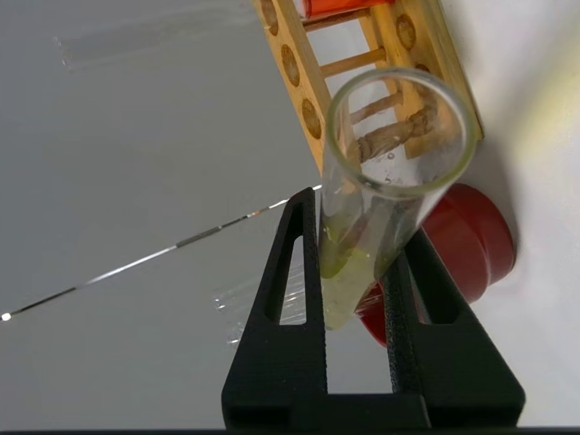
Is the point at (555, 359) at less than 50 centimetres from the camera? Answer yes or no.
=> Yes.
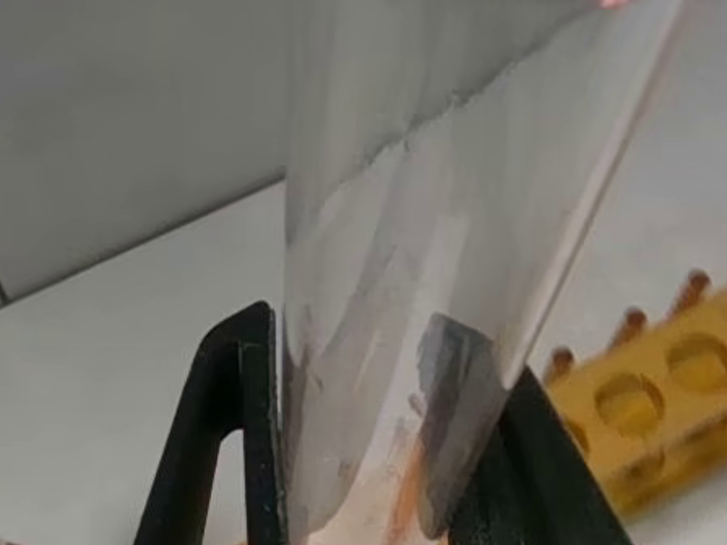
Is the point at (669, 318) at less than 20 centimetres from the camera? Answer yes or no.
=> No.
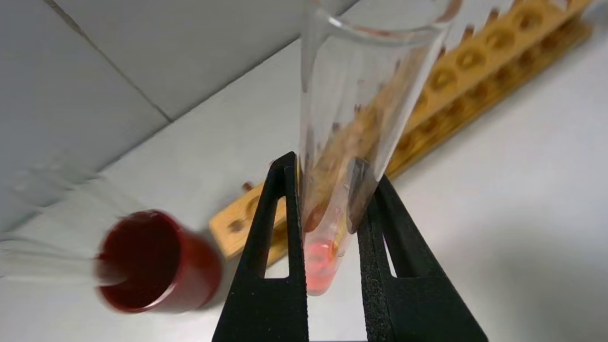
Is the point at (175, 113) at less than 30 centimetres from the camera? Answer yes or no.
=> No.
